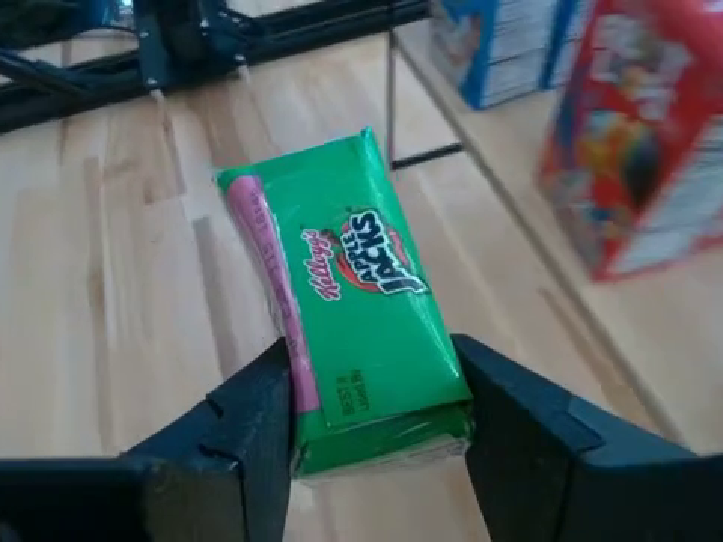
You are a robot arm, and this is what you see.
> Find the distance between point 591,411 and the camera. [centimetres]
approximately 7.1 centimetres
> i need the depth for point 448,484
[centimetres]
approximately 33.2 centimetres
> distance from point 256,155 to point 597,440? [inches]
approximately 19.4 inches
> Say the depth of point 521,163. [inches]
approximately 11.4 inches
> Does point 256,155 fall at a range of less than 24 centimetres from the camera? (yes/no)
no
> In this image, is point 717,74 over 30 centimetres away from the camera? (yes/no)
no
